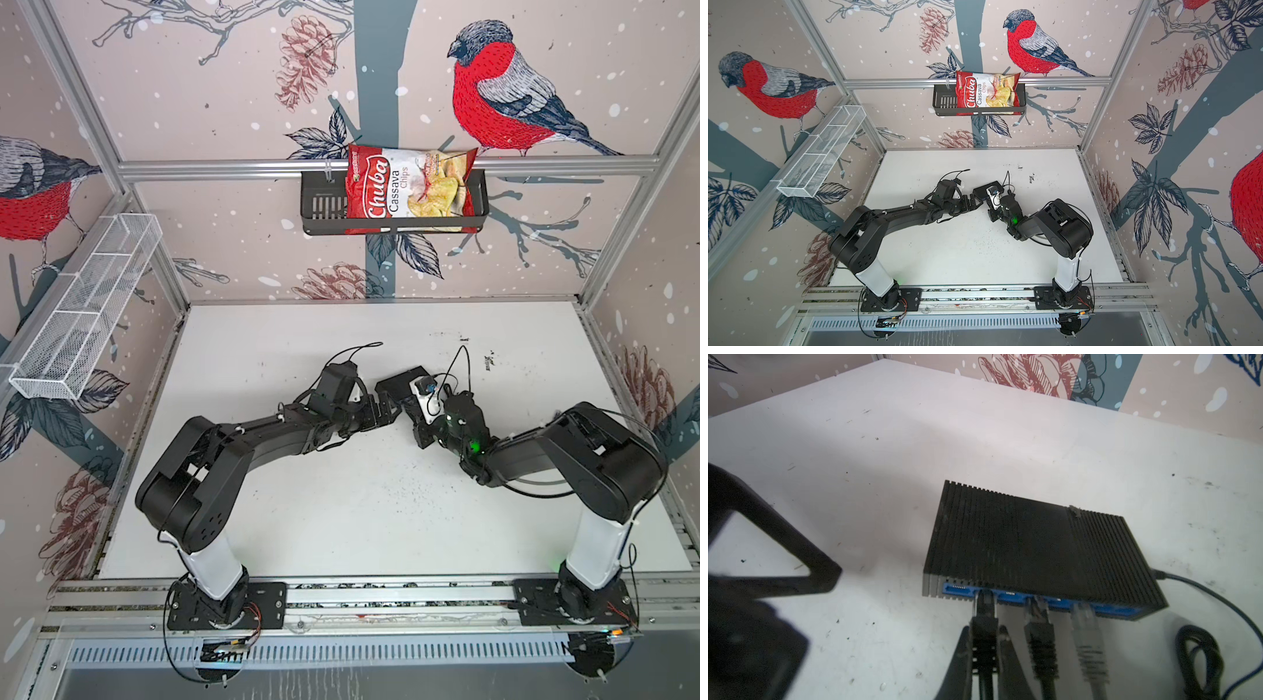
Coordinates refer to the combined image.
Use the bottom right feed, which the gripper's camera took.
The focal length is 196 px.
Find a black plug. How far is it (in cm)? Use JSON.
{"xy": [984, 641], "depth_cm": 8.8}
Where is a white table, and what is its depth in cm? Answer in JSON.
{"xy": [858, 474], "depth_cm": 23.8}
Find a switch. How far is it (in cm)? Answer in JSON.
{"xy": [1035, 546], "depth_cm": 12.1}
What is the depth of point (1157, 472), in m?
0.224
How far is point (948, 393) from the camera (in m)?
0.375
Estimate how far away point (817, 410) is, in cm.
34.9
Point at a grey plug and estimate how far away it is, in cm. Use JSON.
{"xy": [1087, 638], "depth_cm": 10.1}
